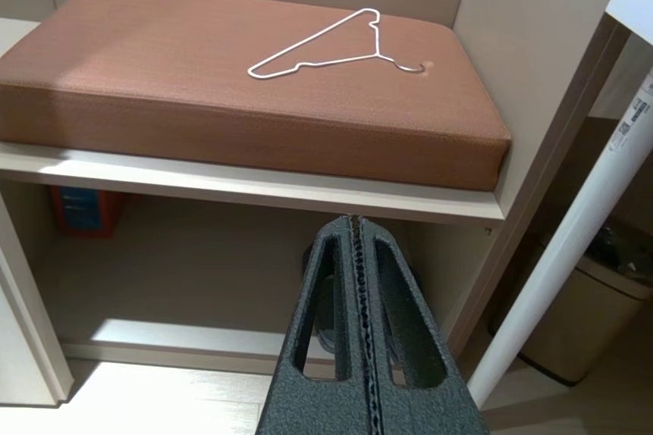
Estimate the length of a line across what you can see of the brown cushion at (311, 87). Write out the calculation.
True size ≈ 66.0 cm
Edges: (4, 55), (493, 106)
Apparent size = √((493 − 4)² + (106 − 55)²) = 492 px
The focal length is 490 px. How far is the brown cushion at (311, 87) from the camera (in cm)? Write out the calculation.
Depth = focal length × true size / apparent size = 490 × 66.0 / 492 = 65.7 cm
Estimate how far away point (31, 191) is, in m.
0.88
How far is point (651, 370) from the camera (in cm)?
101.0
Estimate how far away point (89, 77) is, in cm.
60.7
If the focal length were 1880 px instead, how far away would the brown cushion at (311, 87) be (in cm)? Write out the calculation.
Depth = focal length × true size / apparent size = 1880 × 66.0 / 492 = 252.2 cm
